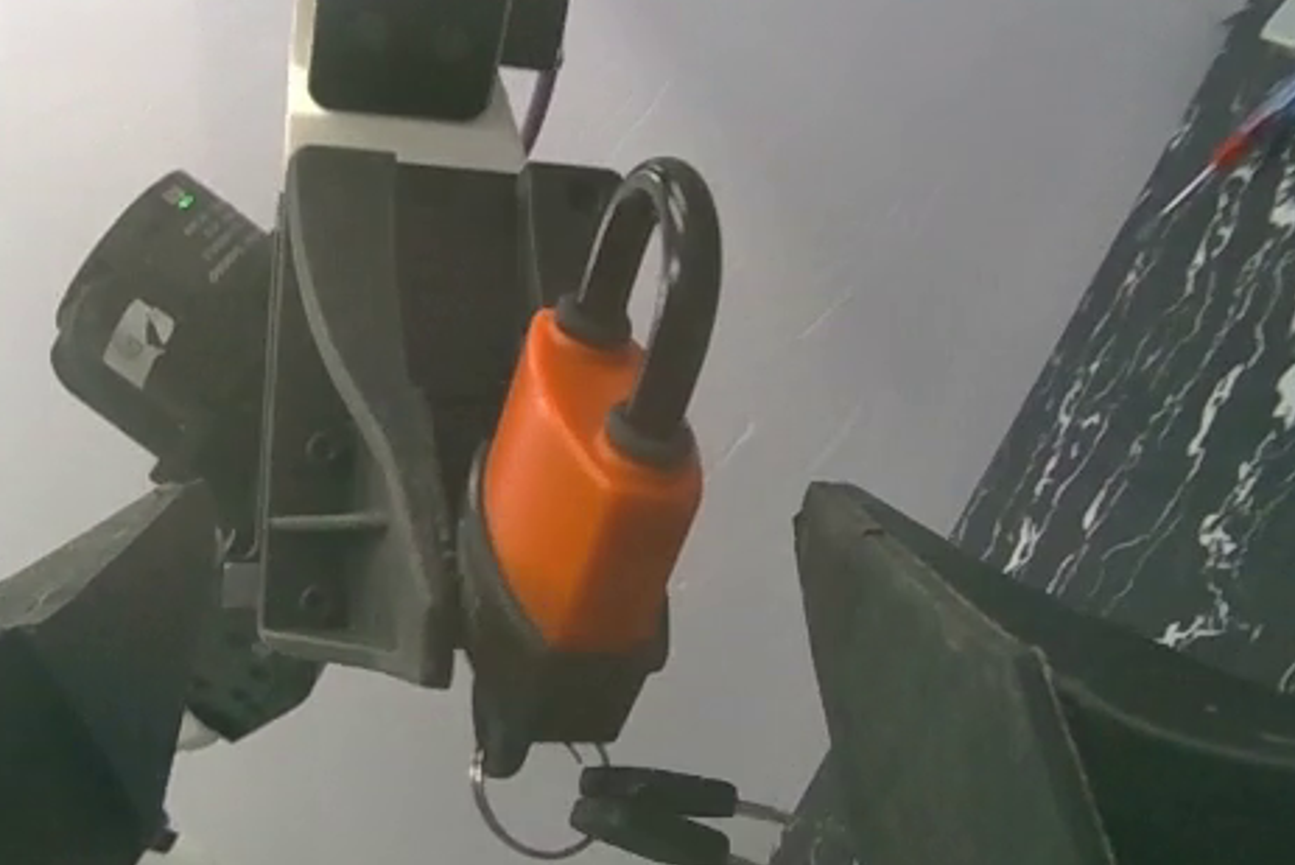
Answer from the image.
Question: What is the Euclidean distance between the black shackle at (664,200) and the orange padlock at (591,463), in inches?
Answer: 1.3 inches

Question: What is the true length of the orange padlock, not its size in pixels?
a) 3.0 inches
b) 4.4 inches
c) 6.6 inches
Answer: a

